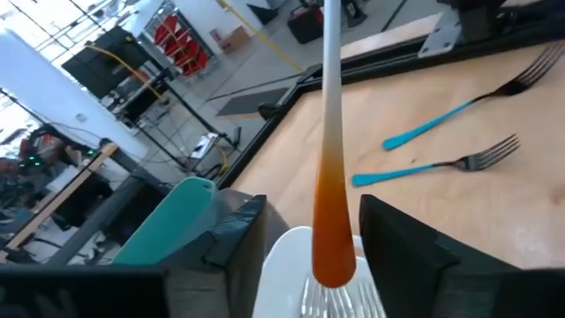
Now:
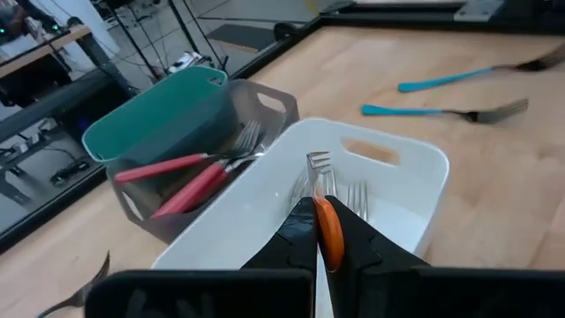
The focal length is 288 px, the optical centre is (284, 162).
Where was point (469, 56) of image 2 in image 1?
[445, 92]
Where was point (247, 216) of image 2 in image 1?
out of view
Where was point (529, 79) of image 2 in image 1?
[513, 104]
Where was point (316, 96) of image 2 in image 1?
[307, 175]
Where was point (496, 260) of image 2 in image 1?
out of view
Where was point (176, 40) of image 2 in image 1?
[190, 128]
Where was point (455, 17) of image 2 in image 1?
[419, 56]
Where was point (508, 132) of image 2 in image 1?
[509, 174]
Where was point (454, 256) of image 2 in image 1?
out of view
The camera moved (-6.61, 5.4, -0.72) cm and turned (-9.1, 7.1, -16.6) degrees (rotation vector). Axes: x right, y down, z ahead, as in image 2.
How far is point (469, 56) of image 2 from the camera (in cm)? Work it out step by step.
In image 1: (445, 92)
Lens distortion: small
Corrected for the turn = (445, 92) rotated by (9.1, -7.1, 16.6) degrees = (425, 92)
Disparity in x = 425 - 469 = -44 px
Pixels from centre = 425 - 284 = 141 px
Depth = (focal length * move right - pixels from centre * move ahead) / disparity = (288 * (-6.61) - 141 * (-0.72)) / (-44) = (-1903.68 - (-101.52)) / (-44) = -1802.16 / (-44) = 41.0 cm
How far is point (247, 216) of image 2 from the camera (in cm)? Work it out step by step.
In image 1: out of view, so can't triangulate
Depth by eye: about 25.9 cm
